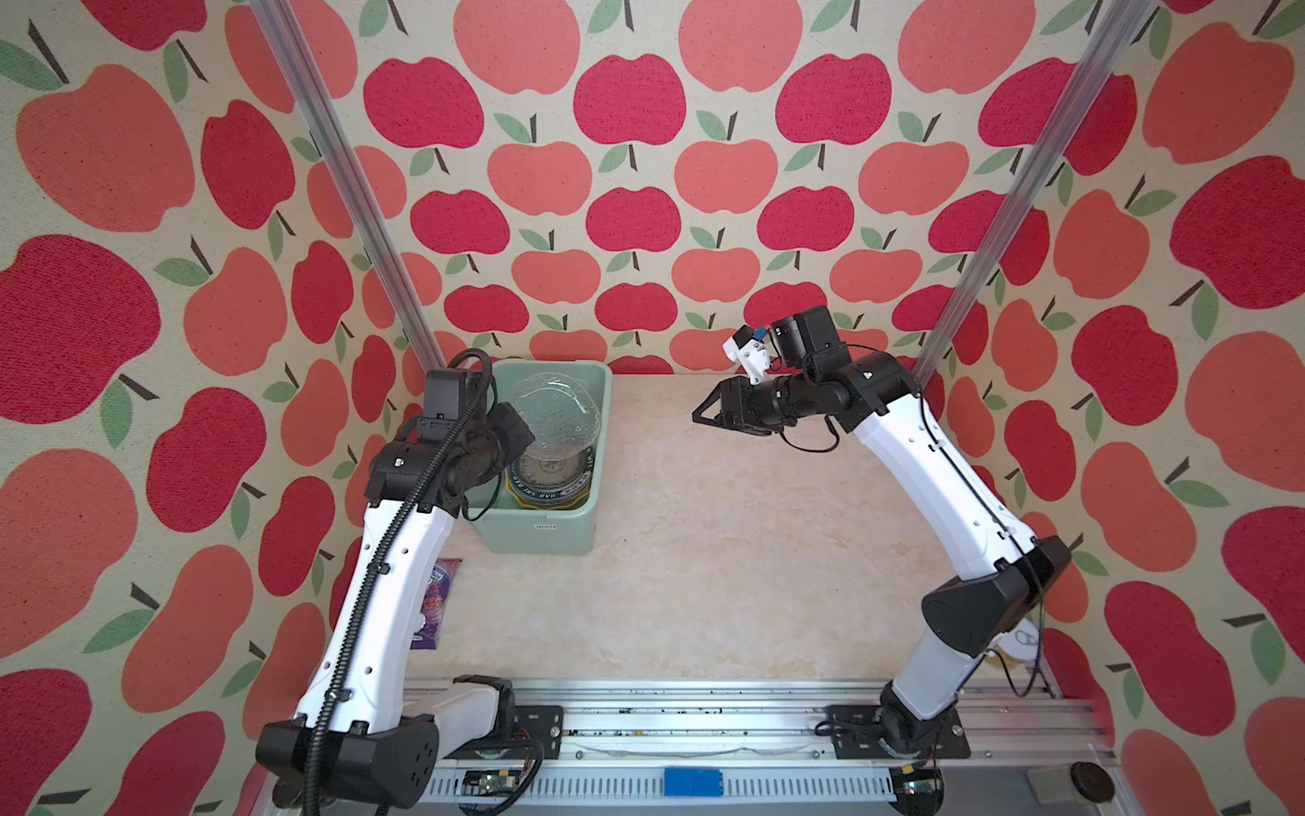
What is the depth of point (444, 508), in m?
0.460
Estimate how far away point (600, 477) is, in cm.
83.0
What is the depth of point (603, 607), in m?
0.890
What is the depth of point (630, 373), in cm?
126.0
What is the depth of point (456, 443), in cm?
51.1
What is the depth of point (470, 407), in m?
0.487
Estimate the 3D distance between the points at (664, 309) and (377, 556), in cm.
84.5
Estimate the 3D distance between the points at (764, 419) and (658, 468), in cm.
46.2
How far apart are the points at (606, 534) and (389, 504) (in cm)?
56.7
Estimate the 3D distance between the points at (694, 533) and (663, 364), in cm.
46.0
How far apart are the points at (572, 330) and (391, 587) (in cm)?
83.4
